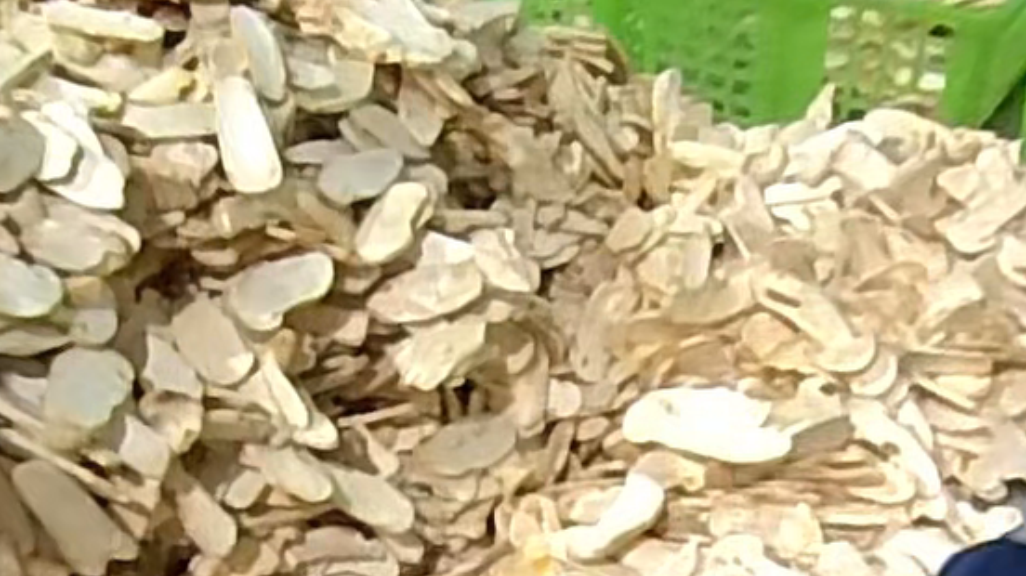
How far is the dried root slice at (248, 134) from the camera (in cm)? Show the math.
Edges: (227, 75), (261, 193)
Actual size: about 4.4 cm
Size in the image = sqrt((261 - 227)^2 + (193 - 75)^2) = 123 px
Focal length: about 1200 px
Depth = focal length * actual size / size in the image = 1200 * 4.4 / 123 = 42.9 cm
